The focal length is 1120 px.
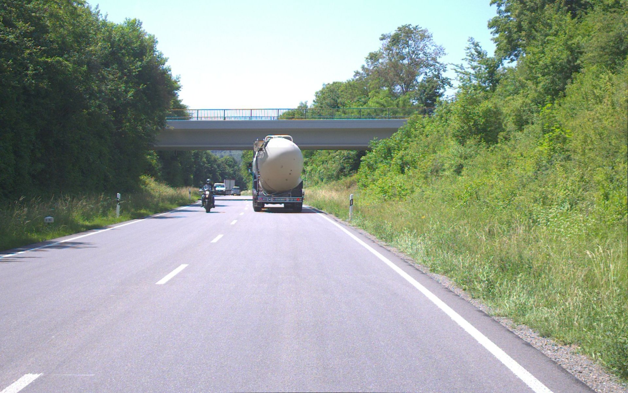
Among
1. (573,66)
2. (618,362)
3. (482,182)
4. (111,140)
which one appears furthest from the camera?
(111,140)

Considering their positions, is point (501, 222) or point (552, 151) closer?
point (501, 222)

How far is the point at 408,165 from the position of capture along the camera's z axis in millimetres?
73996

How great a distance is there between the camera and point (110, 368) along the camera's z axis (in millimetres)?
8961

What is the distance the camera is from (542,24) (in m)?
68.9

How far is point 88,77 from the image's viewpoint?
165ft

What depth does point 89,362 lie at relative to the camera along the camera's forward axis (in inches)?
366

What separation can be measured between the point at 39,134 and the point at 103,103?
7359mm

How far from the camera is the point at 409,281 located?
1732 cm

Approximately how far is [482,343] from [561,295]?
14.8 feet

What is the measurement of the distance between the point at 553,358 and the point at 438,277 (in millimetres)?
8407

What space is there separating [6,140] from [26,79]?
10.8 ft

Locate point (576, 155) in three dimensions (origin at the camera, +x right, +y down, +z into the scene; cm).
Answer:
(793, -111, 3363)

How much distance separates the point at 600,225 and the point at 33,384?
1793cm

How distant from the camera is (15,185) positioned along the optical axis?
43.0 meters

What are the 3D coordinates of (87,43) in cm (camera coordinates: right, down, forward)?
(-981, -645, 4896)

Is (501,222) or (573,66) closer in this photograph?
(501,222)

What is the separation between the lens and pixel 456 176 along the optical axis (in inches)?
2133

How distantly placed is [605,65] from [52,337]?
1785 inches

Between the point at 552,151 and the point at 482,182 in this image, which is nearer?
the point at 552,151

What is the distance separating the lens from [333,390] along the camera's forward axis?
324 inches

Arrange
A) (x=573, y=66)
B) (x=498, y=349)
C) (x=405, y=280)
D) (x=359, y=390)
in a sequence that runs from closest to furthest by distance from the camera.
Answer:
1. (x=359, y=390)
2. (x=498, y=349)
3. (x=405, y=280)
4. (x=573, y=66)

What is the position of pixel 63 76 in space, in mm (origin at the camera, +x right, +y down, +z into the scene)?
(-10893, -5035, 49193)
